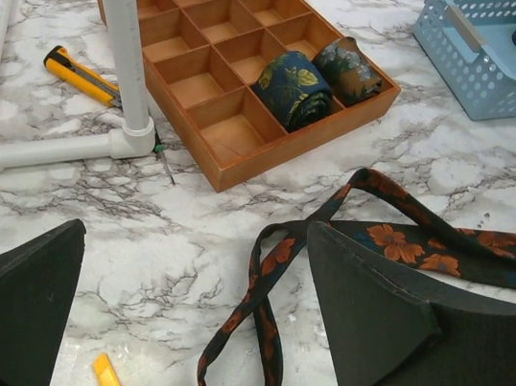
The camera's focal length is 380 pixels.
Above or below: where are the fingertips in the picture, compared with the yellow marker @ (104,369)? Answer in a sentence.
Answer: The fingertips appear above the yellow marker @ (104,369) in the picture.
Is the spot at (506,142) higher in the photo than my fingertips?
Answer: Yes.
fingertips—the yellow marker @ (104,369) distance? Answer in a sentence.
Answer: The straight-line distance between the gripper tips and the yellow marker @ (104,369) is 23.4 cm.
